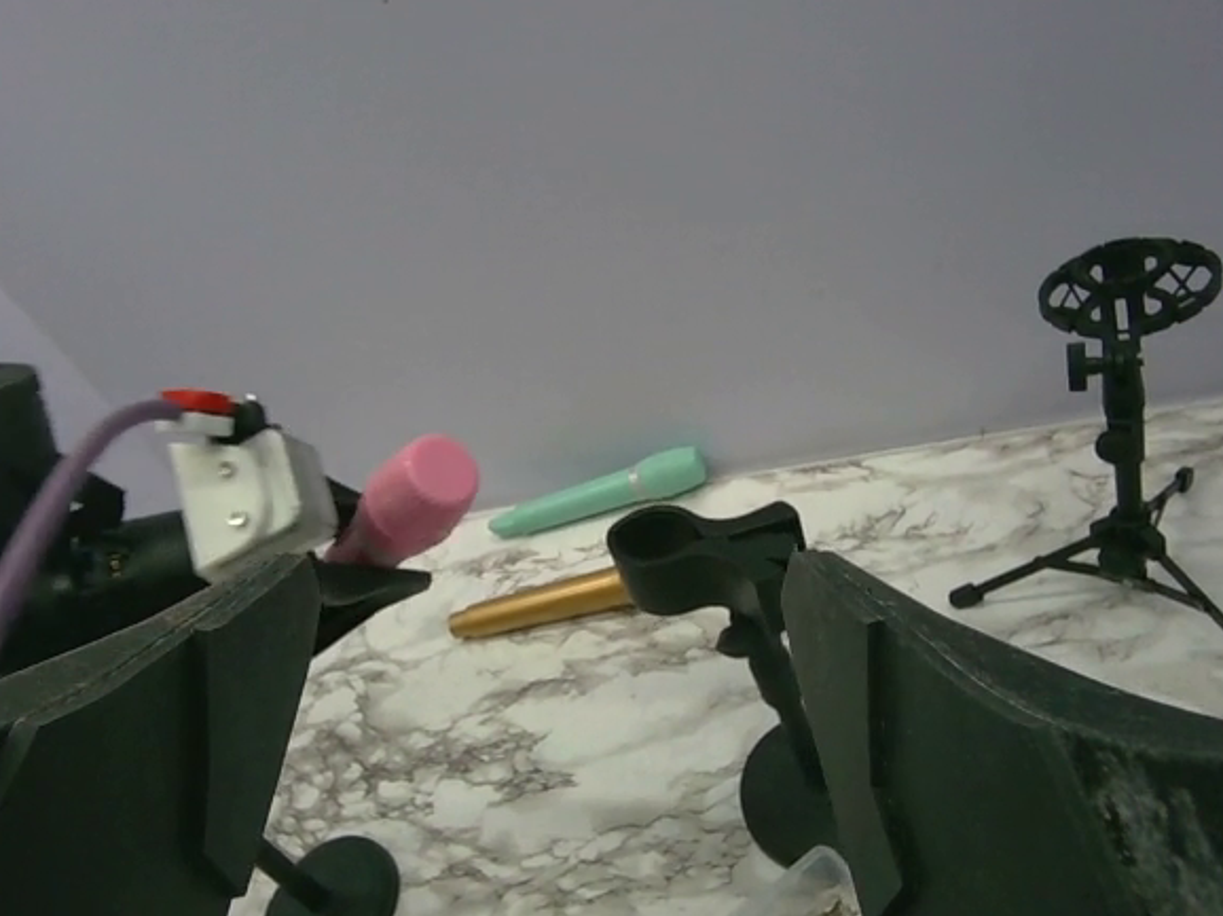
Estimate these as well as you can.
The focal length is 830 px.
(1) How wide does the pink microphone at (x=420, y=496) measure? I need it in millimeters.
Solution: 47 millimetres
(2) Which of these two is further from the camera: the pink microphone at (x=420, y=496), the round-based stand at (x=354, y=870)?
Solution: the round-based stand
